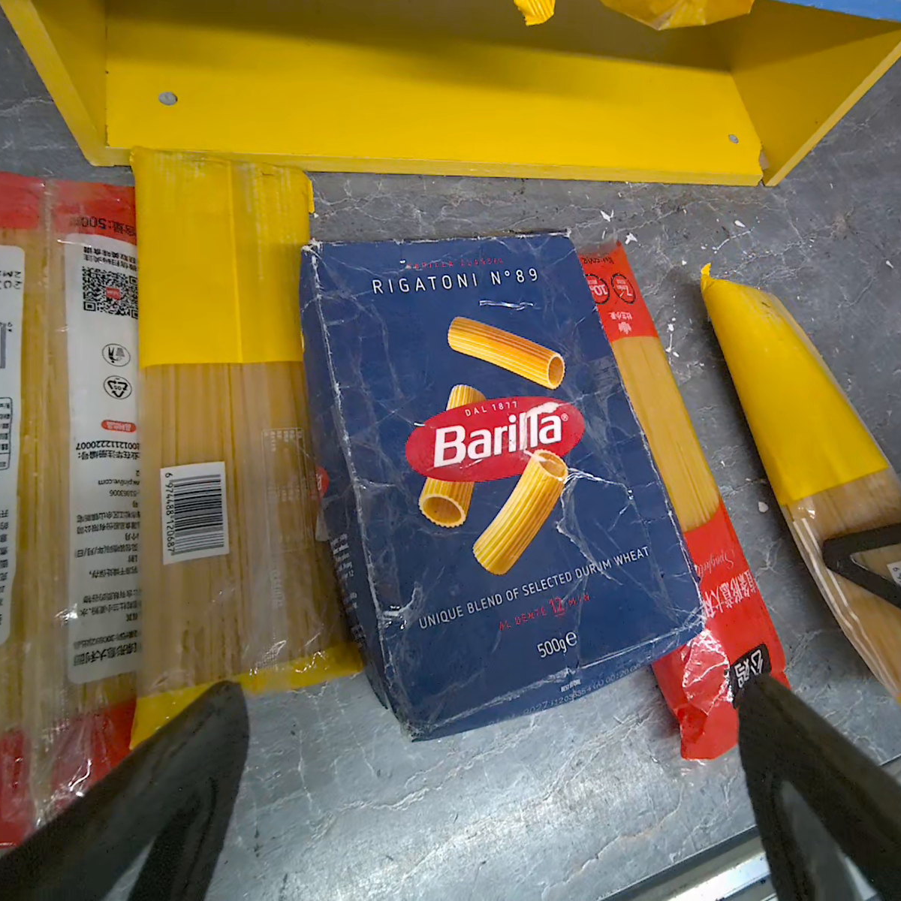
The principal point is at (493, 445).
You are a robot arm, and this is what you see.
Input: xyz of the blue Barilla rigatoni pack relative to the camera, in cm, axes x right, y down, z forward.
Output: -0.1, 1.5, 22.8
